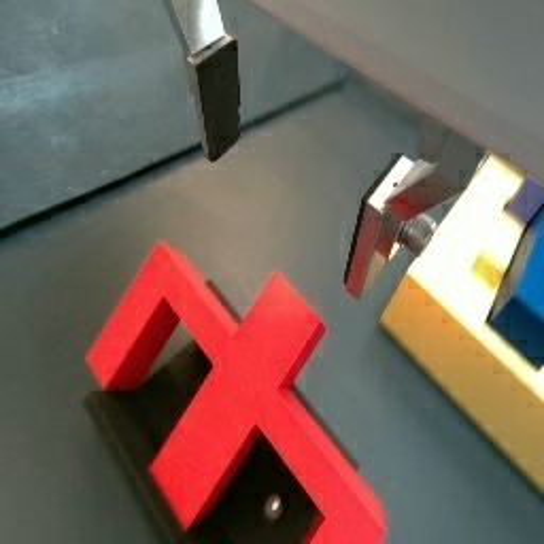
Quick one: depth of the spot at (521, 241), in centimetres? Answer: 30.1 centimetres
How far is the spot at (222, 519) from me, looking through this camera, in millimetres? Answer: 185 millimetres
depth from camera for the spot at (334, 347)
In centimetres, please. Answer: 26.8 centimetres
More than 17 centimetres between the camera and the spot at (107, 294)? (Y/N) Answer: Y
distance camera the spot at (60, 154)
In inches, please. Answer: 10.8 inches
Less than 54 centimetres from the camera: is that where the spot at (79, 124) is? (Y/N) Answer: Y
